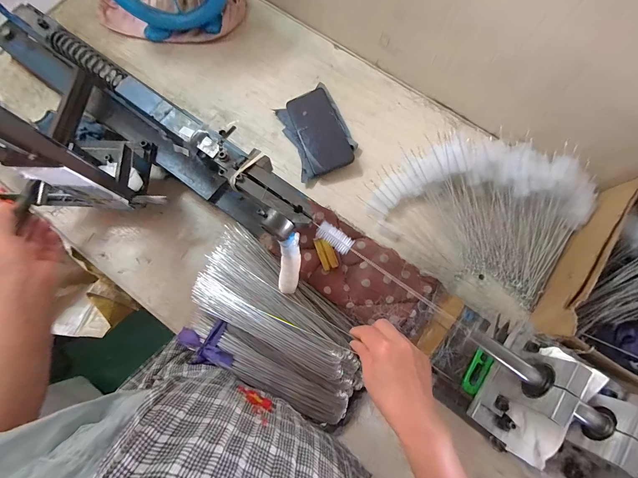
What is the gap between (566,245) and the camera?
472 mm

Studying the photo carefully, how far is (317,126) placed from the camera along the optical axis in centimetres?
51.3

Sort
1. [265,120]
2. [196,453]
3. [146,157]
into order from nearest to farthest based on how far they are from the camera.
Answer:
[196,453]
[146,157]
[265,120]

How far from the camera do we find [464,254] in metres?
0.47

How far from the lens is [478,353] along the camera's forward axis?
400 mm

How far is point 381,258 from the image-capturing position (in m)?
0.40

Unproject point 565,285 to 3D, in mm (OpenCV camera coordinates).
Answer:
(362, 68, 417)

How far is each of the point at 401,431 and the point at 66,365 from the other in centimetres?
106.0

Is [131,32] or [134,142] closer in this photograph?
[134,142]

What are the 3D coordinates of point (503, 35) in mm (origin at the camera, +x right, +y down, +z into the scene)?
(262, -290, 403)

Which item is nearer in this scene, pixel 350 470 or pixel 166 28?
pixel 350 470

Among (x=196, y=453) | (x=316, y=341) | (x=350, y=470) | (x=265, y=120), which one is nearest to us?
(x=196, y=453)

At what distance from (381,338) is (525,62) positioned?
1.435 feet

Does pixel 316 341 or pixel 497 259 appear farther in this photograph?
pixel 497 259

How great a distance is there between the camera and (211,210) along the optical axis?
50.3cm

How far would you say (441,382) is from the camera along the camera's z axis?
1.577 feet

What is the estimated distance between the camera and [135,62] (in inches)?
22.17

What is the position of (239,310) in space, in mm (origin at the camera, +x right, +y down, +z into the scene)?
(-121, 108, 432)

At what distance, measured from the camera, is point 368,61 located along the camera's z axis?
22.26 inches

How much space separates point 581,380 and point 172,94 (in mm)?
736

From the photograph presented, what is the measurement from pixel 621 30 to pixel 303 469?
0.57 m

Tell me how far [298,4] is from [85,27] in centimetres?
44.2

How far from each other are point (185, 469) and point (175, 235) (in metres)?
0.37
